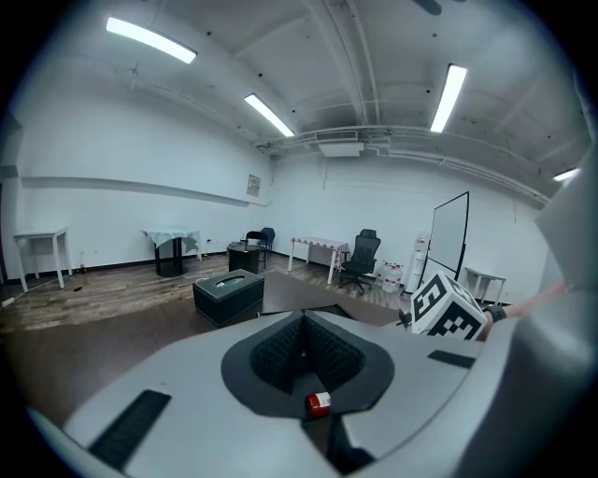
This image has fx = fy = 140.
**Question:** Under 20 feet from the camera, the framed sheet at column 254, row 184? Yes or no?
**Answer:** yes

**Question:** What margin of depth does the surface at column 277, row 241 have over the surface at column 216, row 238?
**Answer:** How much farther the surface at column 277, row 241 is than the surface at column 216, row 238 from the camera: 3.8 feet.

**Question:** Tell me the distance from the viewpoint to the surface at column 419, row 168.
**Answer:** As far as I can tell, the surface at column 419, row 168 is 8.8 feet from the camera.

